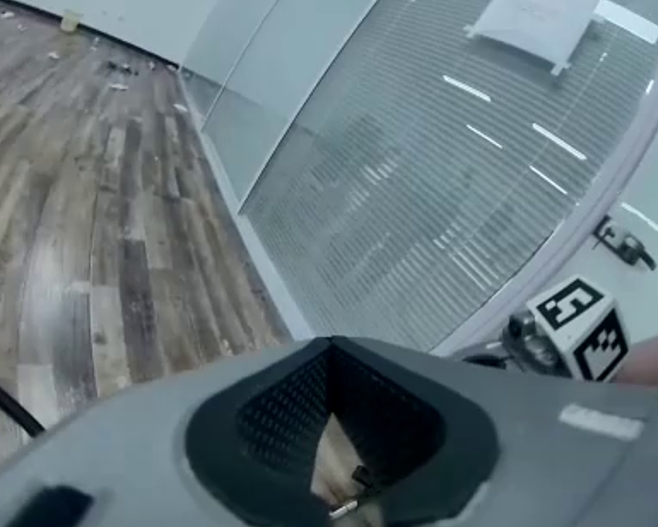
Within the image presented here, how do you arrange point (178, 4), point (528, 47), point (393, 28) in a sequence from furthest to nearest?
point (178, 4) → point (393, 28) → point (528, 47)

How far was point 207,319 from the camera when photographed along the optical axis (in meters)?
0.84

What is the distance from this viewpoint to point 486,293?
25.15 inches

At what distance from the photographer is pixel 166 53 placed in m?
2.63

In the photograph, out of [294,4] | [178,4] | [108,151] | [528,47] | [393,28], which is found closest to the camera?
[528,47]

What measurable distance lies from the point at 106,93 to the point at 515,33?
2.50 m

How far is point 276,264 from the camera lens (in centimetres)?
116.7

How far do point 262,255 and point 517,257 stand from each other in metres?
1.00

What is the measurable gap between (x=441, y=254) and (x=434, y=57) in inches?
26.62

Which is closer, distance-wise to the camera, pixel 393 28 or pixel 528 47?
pixel 528 47

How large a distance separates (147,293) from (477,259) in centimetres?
99.8

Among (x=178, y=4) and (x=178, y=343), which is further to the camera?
(x=178, y=4)

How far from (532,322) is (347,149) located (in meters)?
0.87

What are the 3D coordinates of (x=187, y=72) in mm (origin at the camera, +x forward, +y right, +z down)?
(2487, -1834, -2370)

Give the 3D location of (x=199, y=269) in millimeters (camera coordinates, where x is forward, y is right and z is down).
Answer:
(958, -507, 34)

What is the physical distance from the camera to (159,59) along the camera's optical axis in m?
2.63

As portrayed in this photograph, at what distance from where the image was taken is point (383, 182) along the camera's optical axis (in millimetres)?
827

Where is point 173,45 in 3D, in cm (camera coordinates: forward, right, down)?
(258.4, -229.0, -307.3)

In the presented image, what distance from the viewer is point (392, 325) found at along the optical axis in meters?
0.81

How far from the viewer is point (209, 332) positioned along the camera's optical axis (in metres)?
0.81

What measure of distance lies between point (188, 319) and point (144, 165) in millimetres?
939

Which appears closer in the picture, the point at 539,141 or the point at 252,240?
the point at 539,141

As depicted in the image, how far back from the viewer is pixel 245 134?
138.8cm
